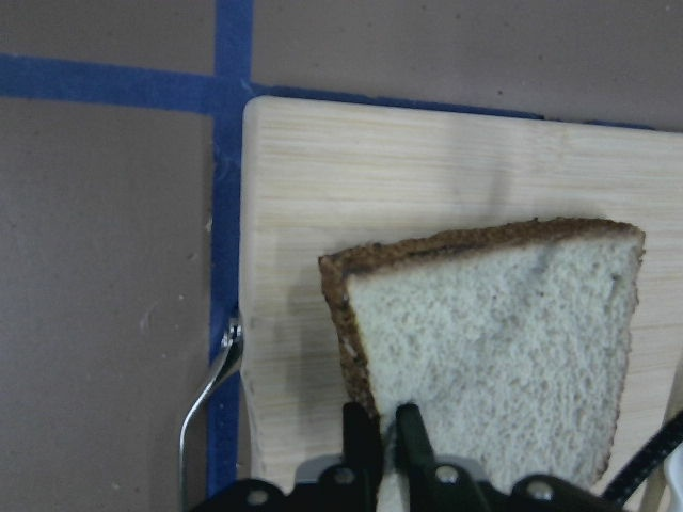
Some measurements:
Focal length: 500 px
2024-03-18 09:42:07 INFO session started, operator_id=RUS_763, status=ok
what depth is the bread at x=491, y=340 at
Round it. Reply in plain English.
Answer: Seen from the camera, the bread at x=491, y=340 lies at a depth of 15cm.
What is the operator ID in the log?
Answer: RUS_763
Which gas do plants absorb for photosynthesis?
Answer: Carbon dioxide
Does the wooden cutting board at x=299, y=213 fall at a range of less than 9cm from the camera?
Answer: No
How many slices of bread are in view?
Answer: There is one slice of bread.
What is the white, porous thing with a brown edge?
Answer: It is a slice of bread.
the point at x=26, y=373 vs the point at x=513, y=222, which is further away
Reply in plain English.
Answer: In this photo, of the point at x=26, y=373 and the point at x=513, y=222, the more distant one is the point at x=513, y=222.
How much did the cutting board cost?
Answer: Can't tell from the photo.
